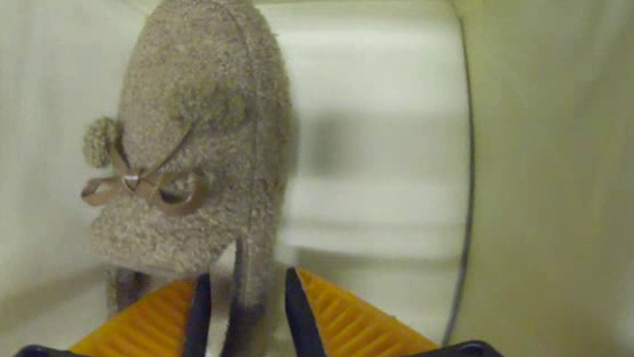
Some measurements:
(1) Give me the depth of point (316, 131).
Solution: 18.6 centimeters
(2) Distance of point (506, 51) from camera < 19 centimeters?
Solution: yes
(3) Report the depth value at point (476, 63).
Solution: 17.1 centimeters
(4) which is nearer, point (444, 225) or point (552, 69)
Solution: point (552, 69)
(5) How far do you reckon point (357, 89) is from point (316, 131)?
Solution: 3.3 centimeters
